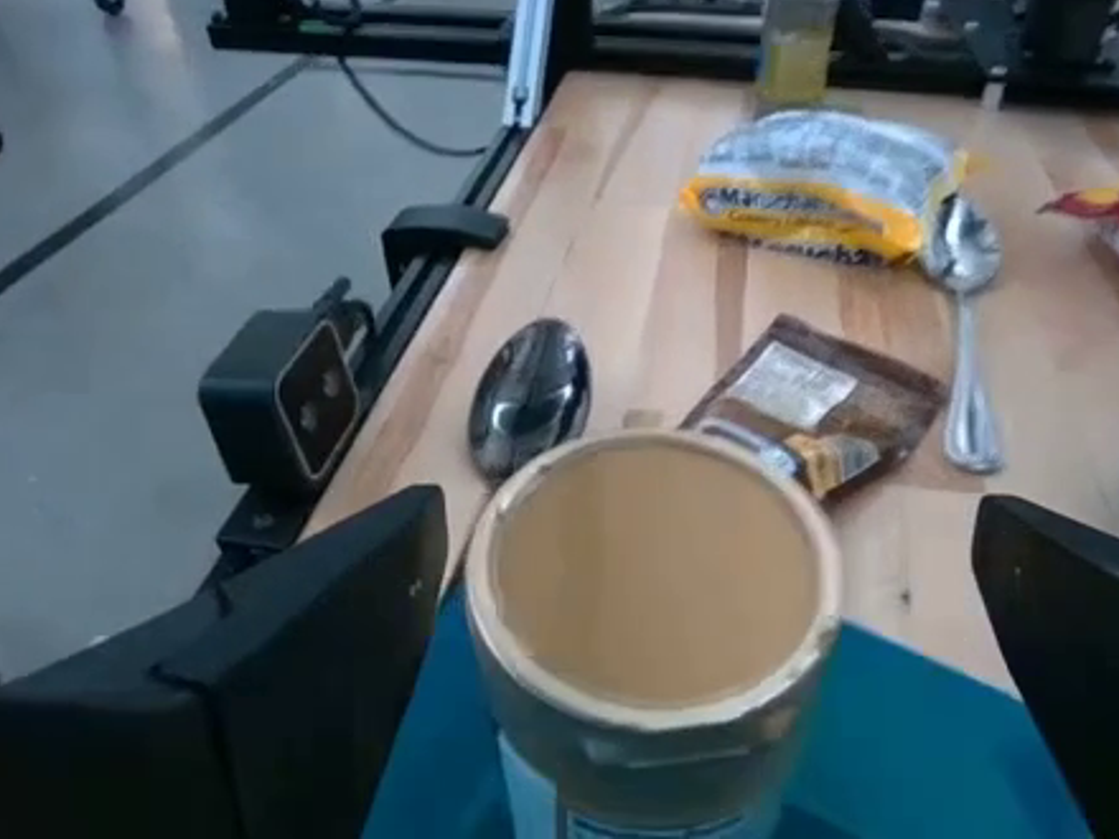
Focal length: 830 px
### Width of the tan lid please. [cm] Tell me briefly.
5.5cm wide.

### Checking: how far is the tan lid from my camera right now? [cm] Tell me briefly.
Maybe 13.2cm.

